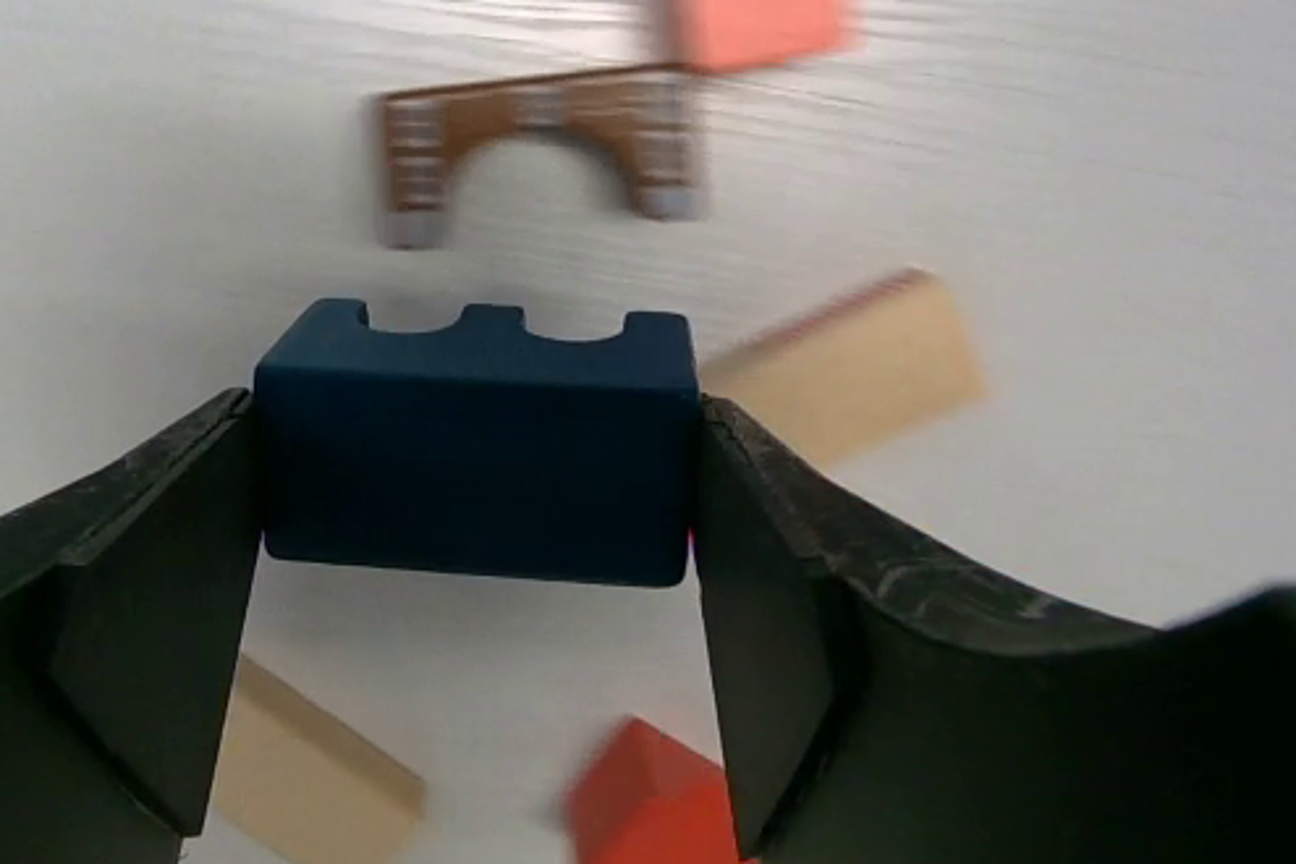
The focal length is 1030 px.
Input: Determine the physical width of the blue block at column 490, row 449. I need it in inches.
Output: 1.5 in
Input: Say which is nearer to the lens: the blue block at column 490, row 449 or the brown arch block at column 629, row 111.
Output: the blue block
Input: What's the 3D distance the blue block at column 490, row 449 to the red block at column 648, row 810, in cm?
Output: 13.3 cm
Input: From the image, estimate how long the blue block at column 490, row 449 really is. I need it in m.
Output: 0.057 m
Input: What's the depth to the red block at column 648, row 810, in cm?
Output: 22.5 cm
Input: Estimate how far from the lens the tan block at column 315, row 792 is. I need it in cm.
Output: 23.6 cm
